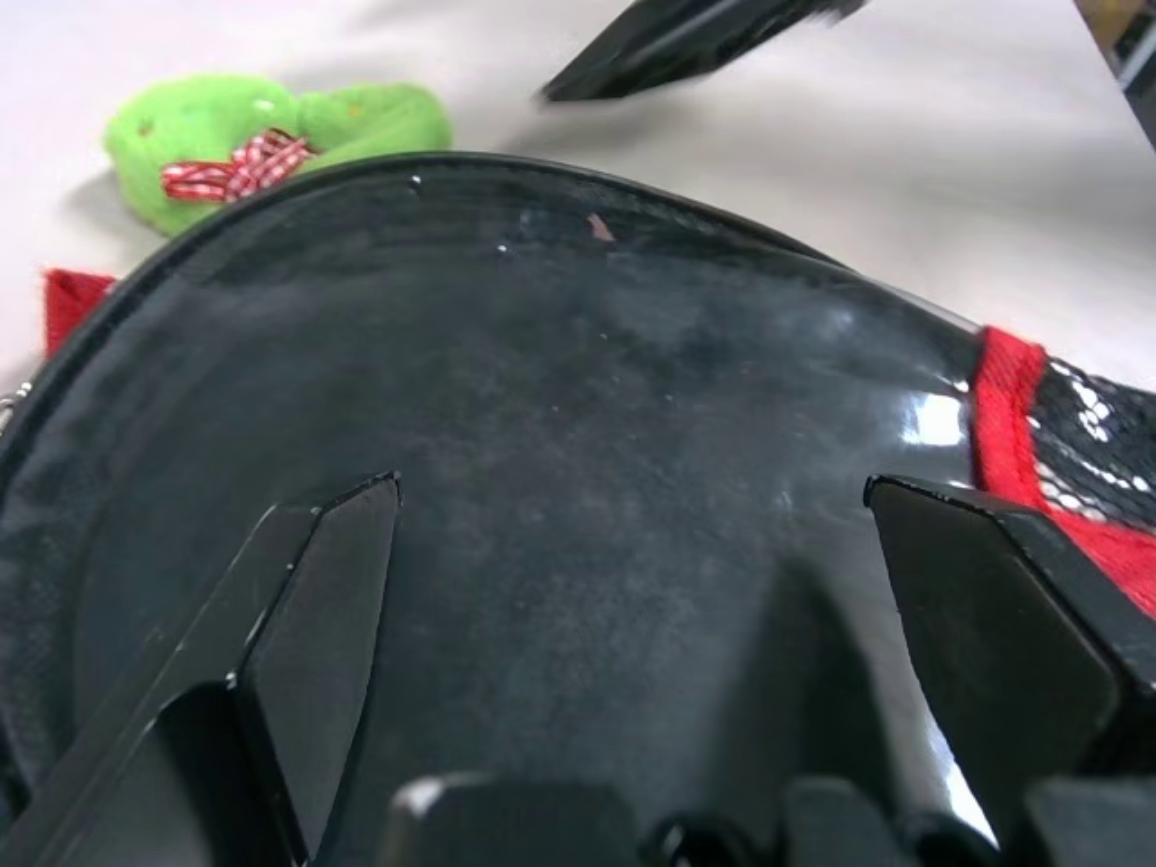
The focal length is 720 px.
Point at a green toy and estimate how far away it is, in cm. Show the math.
Position in the image: (203, 116)
Opposite edges: (117, 174), (401, 85)
Apparent size = √((401 - 117)² + (174 - 85)²) = 298 px
Actual size ≈ 7.9 cm
Distance = focal length · actual size / apparent size = 720 · 7.9 / 298 = 19.1 cm
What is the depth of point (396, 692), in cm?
9.7
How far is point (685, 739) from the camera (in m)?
0.095
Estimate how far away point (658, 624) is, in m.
0.105
